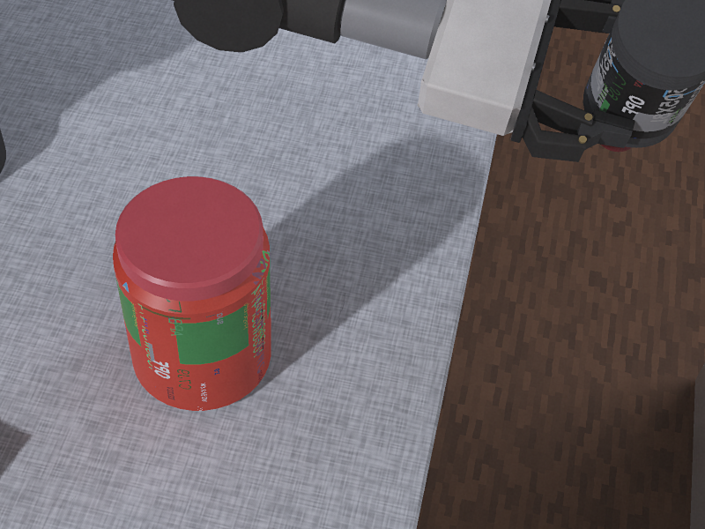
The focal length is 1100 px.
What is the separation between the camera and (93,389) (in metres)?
0.672

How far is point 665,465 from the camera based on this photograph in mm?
1451

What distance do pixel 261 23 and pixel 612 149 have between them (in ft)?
0.790

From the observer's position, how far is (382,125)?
828 mm

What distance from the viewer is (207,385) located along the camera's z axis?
63.9 centimetres

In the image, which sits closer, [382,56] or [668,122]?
[668,122]

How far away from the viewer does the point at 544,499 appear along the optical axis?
141.2 cm

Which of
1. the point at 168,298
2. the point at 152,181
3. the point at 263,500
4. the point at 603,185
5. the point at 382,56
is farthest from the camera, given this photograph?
the point at 603,185

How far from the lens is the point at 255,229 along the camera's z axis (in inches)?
23.42

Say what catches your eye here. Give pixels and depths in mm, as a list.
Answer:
- bottle (650, 67): 592 mm
- jar (195, 291): 573 mm

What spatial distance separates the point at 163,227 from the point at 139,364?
0.325 ft

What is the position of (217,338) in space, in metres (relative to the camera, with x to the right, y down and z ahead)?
(-0.075, 0.041, 0.605)

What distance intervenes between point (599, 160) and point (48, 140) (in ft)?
3.872

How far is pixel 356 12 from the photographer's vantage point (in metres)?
0.657

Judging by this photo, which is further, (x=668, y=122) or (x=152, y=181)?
(x=152, y=181)

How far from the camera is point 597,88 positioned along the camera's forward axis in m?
0.650

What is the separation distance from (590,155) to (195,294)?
133.1 cm

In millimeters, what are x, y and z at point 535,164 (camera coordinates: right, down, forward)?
(297, -162, 1785)
